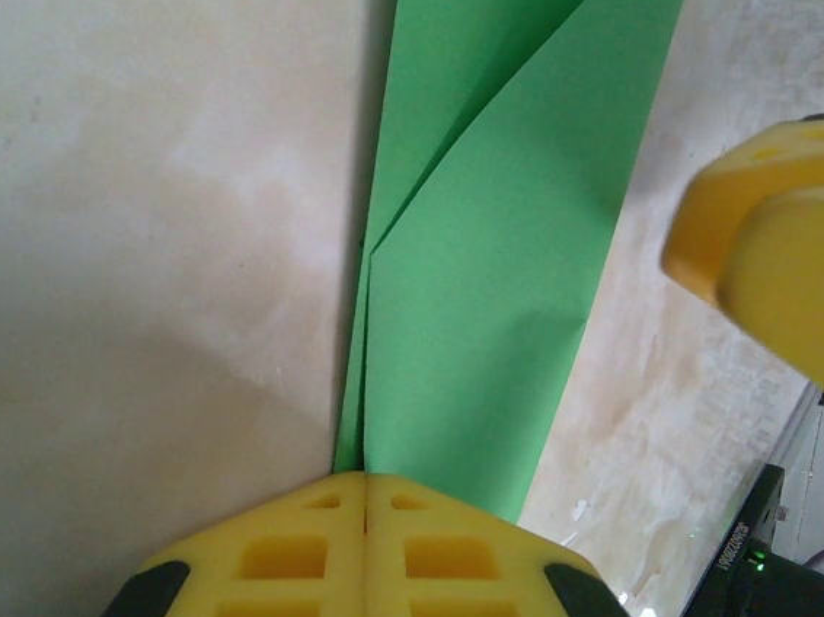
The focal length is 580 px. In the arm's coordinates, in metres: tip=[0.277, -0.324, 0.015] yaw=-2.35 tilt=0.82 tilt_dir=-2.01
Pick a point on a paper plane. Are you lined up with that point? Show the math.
Paper plane: at (501, 274)
Where the gripper would land if lowered vertically: (356, 497)
Gap right in the image ≈ 0.029 m
Gap up in the image ≈ 0.035 m
Image right, in the arm's axes = (cos(yaw), sin(yaw)) = (cos(-2.35), sin(-2.35)) = (-0.703, -0.711)
Image up, in the arm's axes = (-sin(yaw), cos(yaw)) = (0.711, -0.703)
Move = gap right · image right + gap up · image up = 0.029 · (-0.703, -0.711) + 0.035 · (0.711, -0.703) = (0.004, -0.045) m
Target = tip + move = (0.277, -0.324) + (0.004, -0.045) = (0.281, -0.369) m
Length of the move = √(0.004² + (-0.045)²) = 0.045 m
Lined up (within 0.02 m)? 0.045 ≥ 0.02, so no
